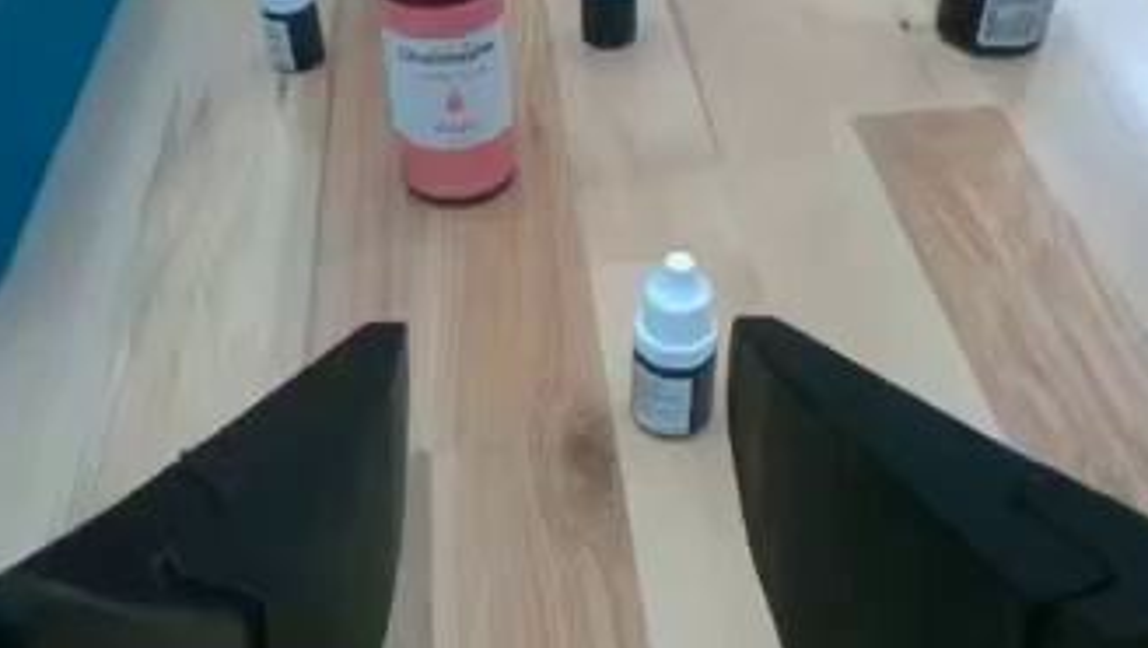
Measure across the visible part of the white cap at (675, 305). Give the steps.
Physical span ≈ 2.6 cm
Edge pixels: (675, 253), (675, 369)
Apparent span = 369 − 253 = 116 px
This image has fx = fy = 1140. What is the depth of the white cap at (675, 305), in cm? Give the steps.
Distance = focal length × physical span / apparent span = 1140 × 2.6 / 116 = 25.6 cm
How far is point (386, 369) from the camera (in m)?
0.093
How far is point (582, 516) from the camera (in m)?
0.256
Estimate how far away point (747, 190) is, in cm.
33.5
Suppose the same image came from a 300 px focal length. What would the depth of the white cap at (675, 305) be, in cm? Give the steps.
Distance = focal length × physical span / apparent span = 300 × 2.6 / 116 = 6.7 cm
